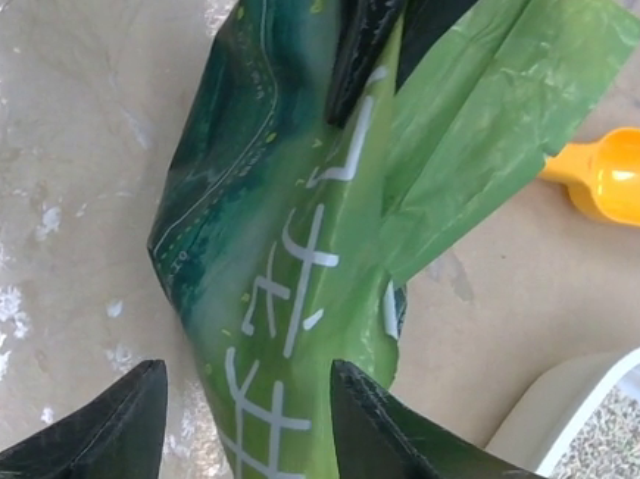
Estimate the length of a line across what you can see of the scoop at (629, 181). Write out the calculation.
True size ~ 5.8 cm
Edge pixels: (623, 222), (638, 129)
Size in the image = sqrt((638 - 623)**2 + (222 - 129)**2) = 94 px
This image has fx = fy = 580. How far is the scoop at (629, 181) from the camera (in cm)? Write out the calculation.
Depth = focal length * true size / size in the image = 580 * 5.8 / 94 = 35.8 cm
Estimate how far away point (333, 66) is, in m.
0.172
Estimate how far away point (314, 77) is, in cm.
18.4
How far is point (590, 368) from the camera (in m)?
0.338
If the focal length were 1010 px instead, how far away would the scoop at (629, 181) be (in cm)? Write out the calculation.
Depth = focal length * true size / size in the image = 1010 * 5.8 / 94 = 62.3 cm
